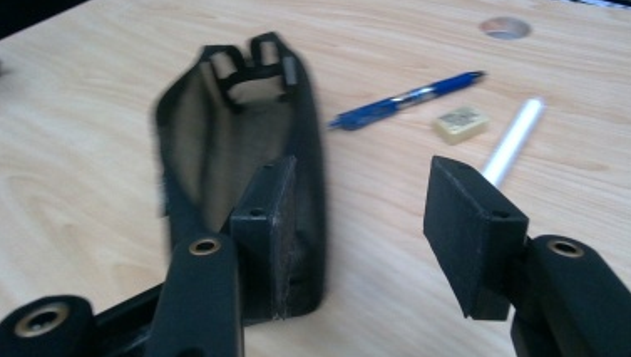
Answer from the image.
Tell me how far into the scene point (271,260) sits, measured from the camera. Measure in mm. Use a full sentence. From where the picture was taken, point (271,260) is about 75 mm away.
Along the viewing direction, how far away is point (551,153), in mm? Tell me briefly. The z-distance from the camera to point (551,153) is 249 mm.
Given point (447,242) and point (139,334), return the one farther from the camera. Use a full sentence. Of point (447,242) and point (139,334), the one sitting further away is point (447,242).
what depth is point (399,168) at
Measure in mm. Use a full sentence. As far as I can tell, point (399,168) is 255 mm from the camera.
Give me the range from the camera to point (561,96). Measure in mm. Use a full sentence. Seen from the camera, point (561,96) lies at a depth of 287 mm.
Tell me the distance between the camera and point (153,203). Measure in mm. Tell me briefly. Along the camera's viewing axis, point (153,203) is 260 mm out.
